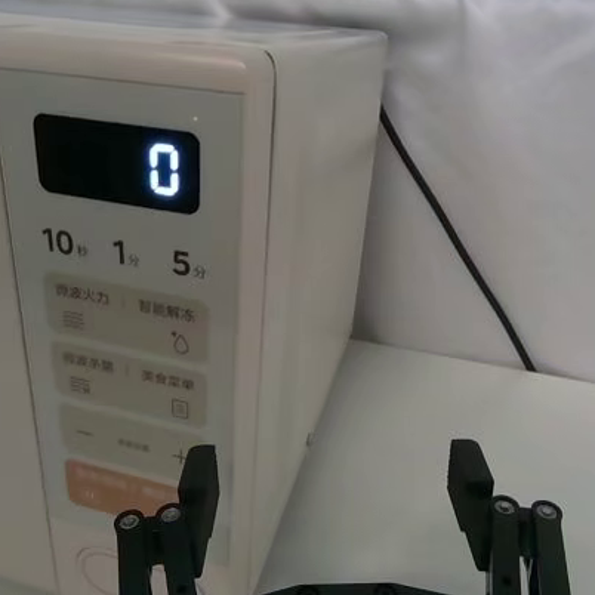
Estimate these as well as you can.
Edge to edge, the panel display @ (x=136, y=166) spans 23 millimeters.
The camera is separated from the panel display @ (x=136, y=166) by 168 millimeters.
